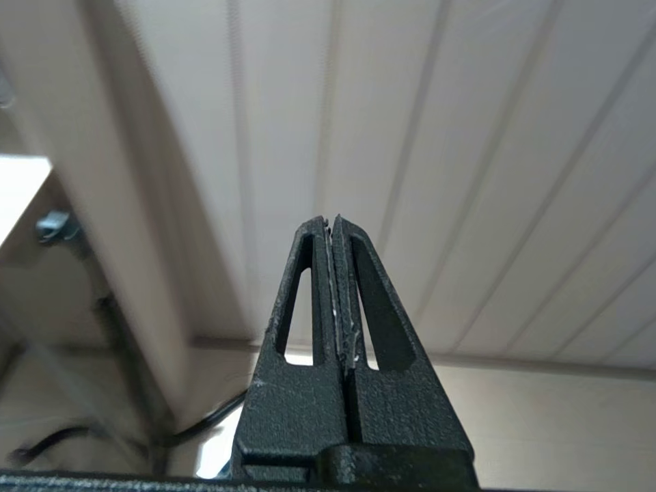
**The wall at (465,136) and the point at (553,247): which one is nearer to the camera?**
wall at (465,136)

